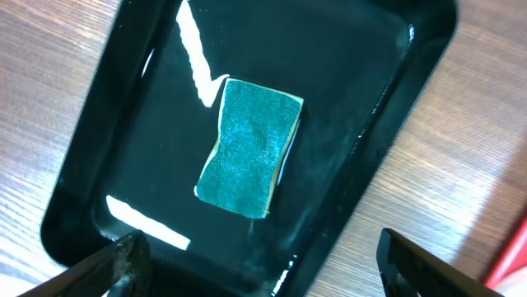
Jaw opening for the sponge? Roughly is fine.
2 inches
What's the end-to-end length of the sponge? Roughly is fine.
3 inches
